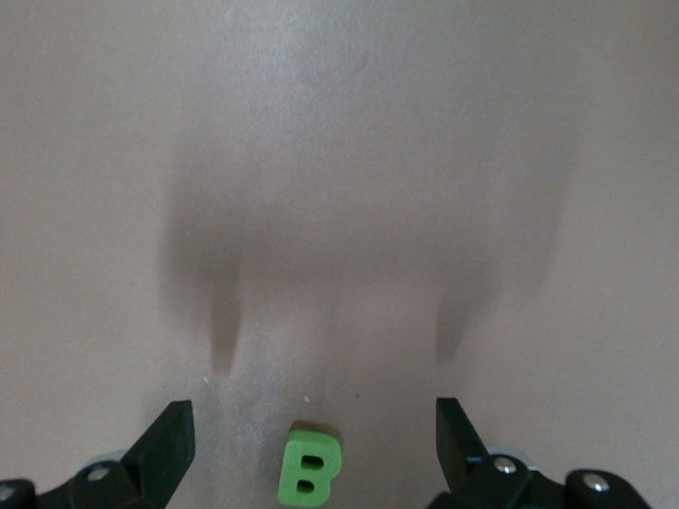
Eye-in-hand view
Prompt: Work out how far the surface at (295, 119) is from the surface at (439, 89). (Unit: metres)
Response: 0.057 m

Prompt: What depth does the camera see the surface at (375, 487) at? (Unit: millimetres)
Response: 188 mm

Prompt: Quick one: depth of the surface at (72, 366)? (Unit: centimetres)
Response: 17.1 cm

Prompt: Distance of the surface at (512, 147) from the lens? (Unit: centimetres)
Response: 16.3 cm

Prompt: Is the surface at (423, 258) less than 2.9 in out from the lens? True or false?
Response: false

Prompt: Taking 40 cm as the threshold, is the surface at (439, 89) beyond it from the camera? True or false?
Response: false

